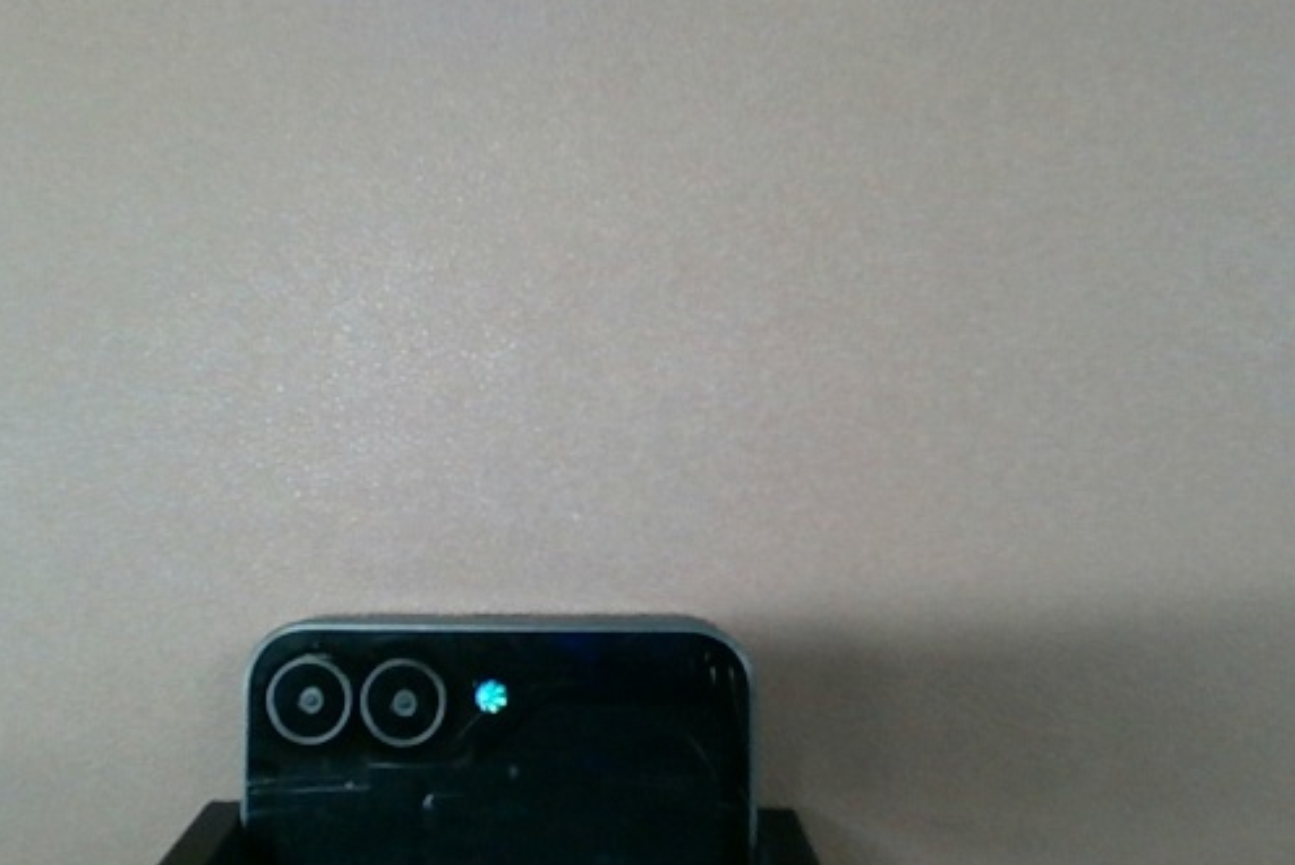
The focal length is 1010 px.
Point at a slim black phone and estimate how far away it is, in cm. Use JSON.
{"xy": [502, 808], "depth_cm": 14.1}
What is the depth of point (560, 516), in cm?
15.7
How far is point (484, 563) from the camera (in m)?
0.16
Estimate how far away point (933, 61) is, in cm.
15.5
